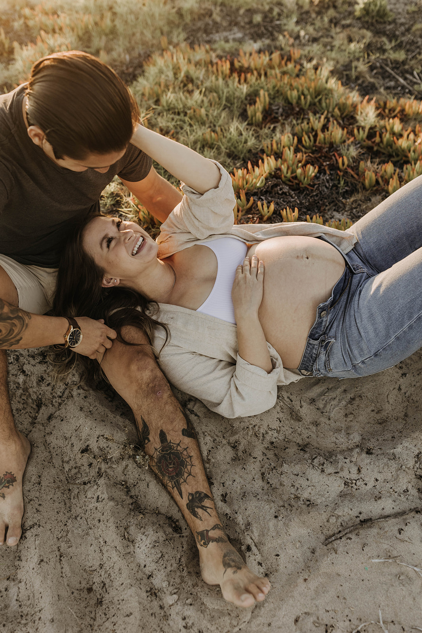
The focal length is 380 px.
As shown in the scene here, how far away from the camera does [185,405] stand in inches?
122

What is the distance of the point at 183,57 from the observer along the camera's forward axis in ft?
21.3

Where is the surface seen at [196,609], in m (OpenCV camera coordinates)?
(-0.08, 1.75, 2.29)

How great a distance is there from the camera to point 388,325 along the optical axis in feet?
8.44

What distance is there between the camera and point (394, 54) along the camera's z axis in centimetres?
670

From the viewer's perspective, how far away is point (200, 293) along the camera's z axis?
2916 mm

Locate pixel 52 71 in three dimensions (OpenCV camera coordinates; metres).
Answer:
(-0.77, -1.19, 1.87)

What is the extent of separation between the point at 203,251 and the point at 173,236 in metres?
0.31

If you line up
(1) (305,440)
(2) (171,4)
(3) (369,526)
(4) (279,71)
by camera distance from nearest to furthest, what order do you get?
(3) (369,526)
(1) (305,440)
(4) (279,71)
(2) (171,4)

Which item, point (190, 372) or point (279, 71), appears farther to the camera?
point (279, 71)

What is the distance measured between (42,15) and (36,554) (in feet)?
32.0

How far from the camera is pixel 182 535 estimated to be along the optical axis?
2.56 metres

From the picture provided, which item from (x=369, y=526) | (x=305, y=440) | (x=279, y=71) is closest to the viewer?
(x=369, y=526)

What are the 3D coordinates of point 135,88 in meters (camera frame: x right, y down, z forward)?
(-1.22, -3.66, 6.19)

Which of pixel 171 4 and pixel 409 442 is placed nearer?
pixel 409 442

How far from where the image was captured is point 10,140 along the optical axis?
2.34 m

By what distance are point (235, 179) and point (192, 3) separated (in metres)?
5.73

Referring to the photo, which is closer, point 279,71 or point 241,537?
point 241,537

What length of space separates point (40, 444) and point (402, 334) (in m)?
2.72

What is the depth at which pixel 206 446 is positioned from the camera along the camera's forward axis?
291 centimetres

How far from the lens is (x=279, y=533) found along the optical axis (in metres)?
2.52

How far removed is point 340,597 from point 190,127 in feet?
17.8

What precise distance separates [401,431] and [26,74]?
25.4 ft
